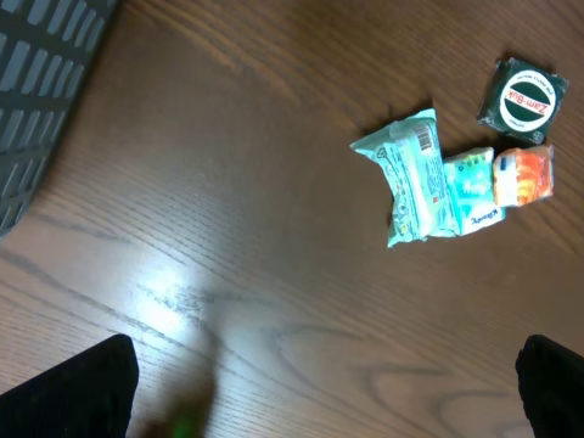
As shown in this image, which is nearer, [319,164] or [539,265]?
[319,164]

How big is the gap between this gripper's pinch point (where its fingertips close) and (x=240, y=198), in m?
0.283

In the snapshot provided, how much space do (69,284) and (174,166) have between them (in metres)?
0.142

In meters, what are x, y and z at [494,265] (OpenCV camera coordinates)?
(0.219, 0.051, 0.410)

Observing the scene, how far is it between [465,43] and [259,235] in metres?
0.267

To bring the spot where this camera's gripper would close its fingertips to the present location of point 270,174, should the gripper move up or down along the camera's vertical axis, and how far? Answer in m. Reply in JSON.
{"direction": "up", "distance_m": 0.075}

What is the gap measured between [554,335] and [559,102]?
0.267 m

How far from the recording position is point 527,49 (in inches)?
14.51

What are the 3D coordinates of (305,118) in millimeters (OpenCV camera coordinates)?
(13, -91, 360)

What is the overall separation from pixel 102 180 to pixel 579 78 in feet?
1.549

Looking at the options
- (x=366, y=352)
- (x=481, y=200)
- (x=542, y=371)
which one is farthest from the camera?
(x=366, y=352)

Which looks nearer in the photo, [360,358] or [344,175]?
[344,175]

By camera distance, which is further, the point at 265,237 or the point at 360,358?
the point at 360,358

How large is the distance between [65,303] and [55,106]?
0.575 ft

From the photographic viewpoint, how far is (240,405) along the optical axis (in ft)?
1.340

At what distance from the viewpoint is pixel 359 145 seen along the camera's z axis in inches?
13.83

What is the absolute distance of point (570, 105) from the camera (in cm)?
38.4

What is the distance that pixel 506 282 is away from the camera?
41.6 centimetres

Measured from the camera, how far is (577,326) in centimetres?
43.8

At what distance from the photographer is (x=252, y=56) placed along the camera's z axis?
0.346 metres

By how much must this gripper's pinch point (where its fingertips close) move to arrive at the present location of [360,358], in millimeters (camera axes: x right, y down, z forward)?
(66, 114, 319)

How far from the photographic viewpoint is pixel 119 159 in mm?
352

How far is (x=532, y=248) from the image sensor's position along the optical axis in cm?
41.1

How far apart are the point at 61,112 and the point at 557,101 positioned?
430 mm

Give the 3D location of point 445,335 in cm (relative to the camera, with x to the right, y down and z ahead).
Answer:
(16.9, 12.7, 42.0)

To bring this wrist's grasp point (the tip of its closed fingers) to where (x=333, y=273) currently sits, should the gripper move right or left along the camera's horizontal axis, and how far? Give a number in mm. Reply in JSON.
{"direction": "right", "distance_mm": 35}

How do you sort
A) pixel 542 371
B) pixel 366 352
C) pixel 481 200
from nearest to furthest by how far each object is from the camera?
1. pixel 542 371
2. pixel 481 200
3. pixel 366 352
